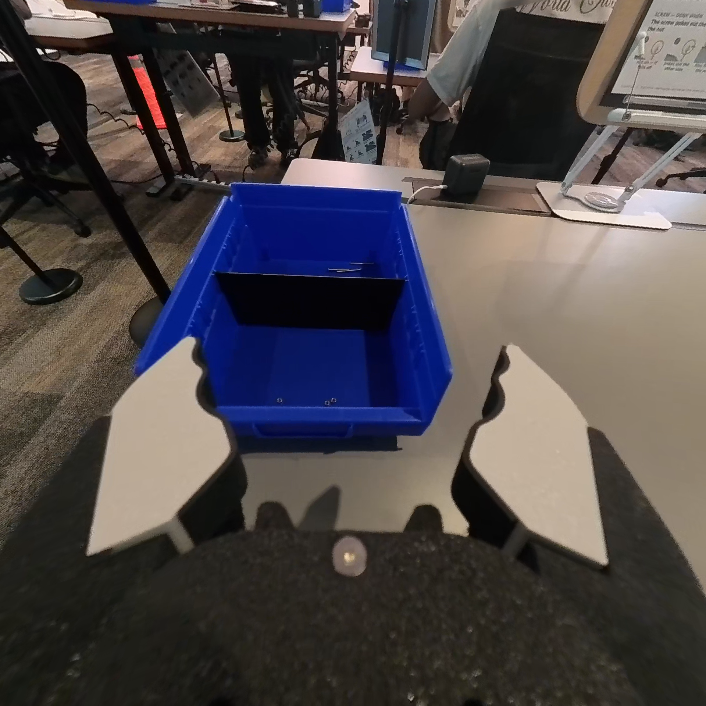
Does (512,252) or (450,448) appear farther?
(512,252)

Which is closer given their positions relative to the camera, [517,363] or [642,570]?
[642,570]

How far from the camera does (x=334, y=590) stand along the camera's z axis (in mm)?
45

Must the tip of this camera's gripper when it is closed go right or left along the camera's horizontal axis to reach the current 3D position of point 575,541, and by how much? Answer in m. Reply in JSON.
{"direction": "right", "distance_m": 0.043}

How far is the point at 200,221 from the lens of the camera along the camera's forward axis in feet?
6.120

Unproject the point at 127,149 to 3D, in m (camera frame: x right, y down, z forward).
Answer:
(-1.901, -1.715, 2.496)

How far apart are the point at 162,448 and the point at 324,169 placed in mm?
720

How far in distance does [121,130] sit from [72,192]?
1.275m

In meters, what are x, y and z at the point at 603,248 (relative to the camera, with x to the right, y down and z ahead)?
(0.434, -0.181, 0.513)

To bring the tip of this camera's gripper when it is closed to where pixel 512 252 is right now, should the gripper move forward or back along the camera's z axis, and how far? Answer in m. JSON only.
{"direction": "forward", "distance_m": 0.347}

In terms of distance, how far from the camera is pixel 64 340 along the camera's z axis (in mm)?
1247

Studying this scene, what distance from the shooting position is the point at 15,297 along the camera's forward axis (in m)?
1.380

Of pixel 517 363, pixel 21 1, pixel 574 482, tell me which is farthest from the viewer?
pixel 21 1

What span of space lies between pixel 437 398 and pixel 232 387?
20.4 cm

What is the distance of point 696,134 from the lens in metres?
0.506

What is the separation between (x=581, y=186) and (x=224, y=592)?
905 mm

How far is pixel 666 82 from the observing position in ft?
1.449

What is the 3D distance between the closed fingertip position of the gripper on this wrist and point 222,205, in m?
0.283

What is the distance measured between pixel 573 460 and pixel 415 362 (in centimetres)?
19.8

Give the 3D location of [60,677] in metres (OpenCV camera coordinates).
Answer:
(-0.039, 0.044, 0.040)

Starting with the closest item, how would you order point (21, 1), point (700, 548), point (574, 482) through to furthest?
point (574, 482), point (700, 548), point (21, 1)

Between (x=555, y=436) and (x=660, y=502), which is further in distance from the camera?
(x=660, y=502)

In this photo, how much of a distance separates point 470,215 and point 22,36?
0.988m

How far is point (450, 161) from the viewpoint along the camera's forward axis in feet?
1.908

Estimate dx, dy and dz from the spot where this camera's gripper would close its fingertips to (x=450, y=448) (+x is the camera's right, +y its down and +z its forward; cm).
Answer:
(9.3, 9.9, 13.5)

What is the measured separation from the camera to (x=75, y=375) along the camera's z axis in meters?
1.151

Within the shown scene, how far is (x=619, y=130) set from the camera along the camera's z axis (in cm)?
352.3
